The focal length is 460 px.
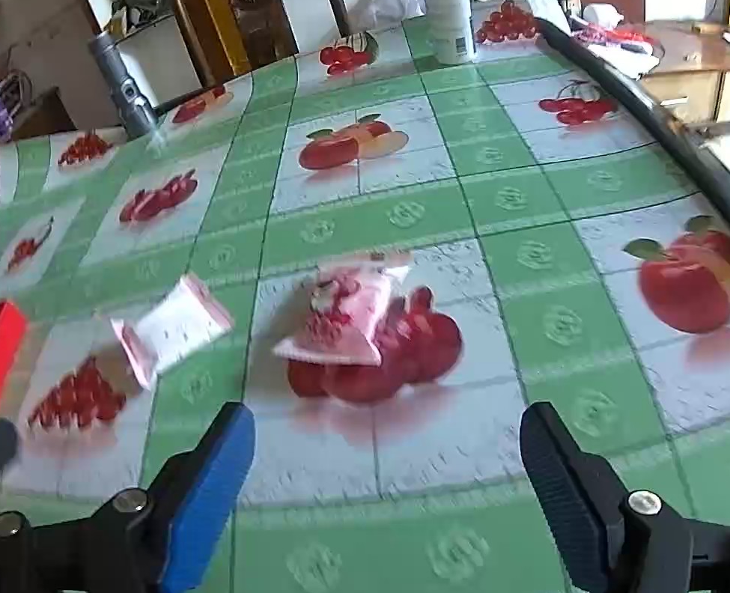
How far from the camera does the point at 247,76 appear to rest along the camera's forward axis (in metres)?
0.519

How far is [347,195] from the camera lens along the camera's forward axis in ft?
1.029

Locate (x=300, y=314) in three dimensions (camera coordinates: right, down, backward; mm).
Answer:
(-36, 10, -253)

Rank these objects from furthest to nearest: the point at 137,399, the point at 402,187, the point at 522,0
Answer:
the point at 522,0, the point at 402,187, the point at 137,399

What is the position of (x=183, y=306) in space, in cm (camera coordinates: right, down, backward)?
(-10.7, 0.6, -25.6)

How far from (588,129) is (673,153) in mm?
70

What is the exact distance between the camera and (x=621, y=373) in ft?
0.598

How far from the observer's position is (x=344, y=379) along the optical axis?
219 mm

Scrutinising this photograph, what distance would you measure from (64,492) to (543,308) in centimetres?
28.4

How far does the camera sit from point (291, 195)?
0.331 metres

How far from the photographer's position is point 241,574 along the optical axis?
16.6 cm

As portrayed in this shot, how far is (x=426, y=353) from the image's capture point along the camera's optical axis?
217 mm

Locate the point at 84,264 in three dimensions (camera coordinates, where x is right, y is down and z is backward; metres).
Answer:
(-0.248, -0.028, -0.353)

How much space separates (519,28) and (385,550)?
52.0 cm

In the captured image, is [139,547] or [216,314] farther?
[216,314]

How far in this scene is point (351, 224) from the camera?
0.960ft

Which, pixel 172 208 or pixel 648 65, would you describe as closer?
pixel 172 208

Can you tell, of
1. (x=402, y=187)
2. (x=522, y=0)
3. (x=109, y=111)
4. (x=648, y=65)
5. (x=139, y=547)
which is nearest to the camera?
(x=139, y=547)

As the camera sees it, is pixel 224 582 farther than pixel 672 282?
No

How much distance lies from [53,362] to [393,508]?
0.265m

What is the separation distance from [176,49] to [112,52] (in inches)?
40.33

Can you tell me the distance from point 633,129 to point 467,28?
0.205m

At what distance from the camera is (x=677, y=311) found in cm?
19.2
